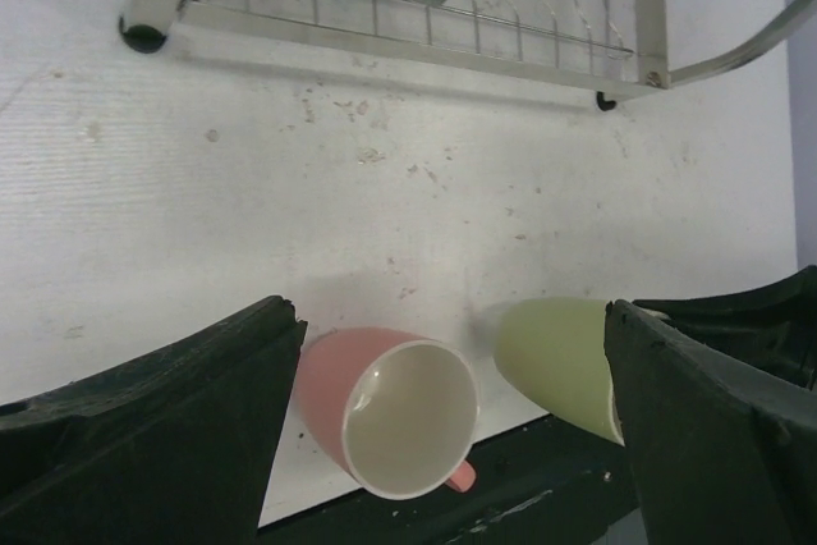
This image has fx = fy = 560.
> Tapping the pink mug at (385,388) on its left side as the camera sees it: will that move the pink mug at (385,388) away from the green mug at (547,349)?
no
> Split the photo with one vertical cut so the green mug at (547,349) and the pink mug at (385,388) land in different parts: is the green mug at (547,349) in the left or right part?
right
